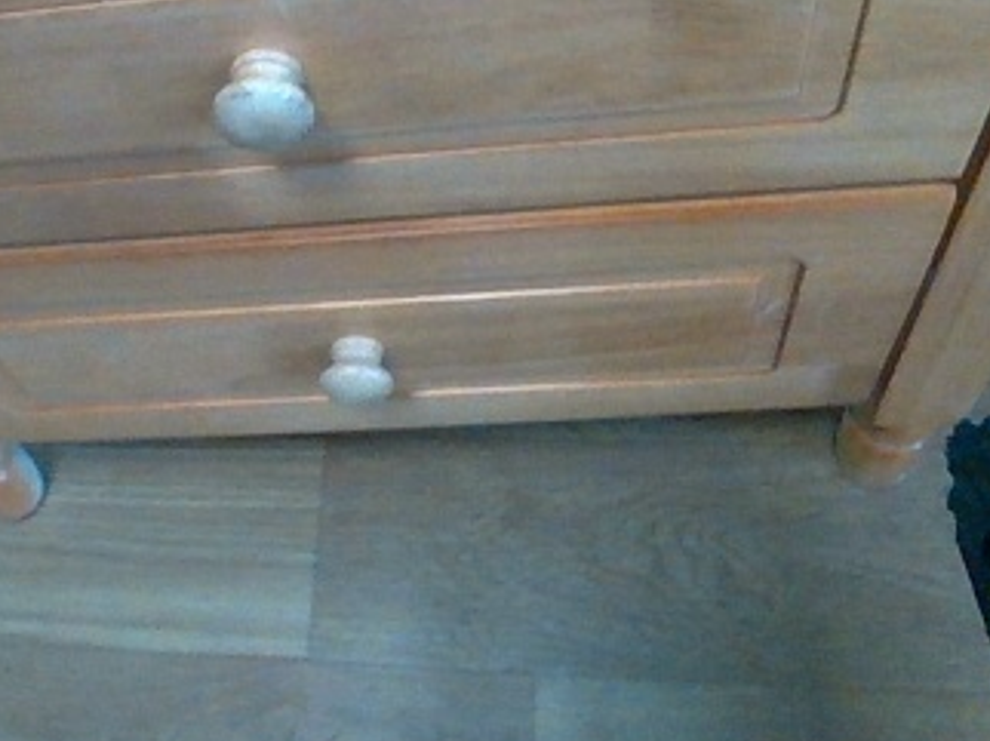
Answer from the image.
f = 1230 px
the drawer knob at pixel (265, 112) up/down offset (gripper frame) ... Down by 59 mm
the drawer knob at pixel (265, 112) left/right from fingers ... Left by 25 mm
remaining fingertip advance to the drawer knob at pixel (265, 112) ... 192 mm
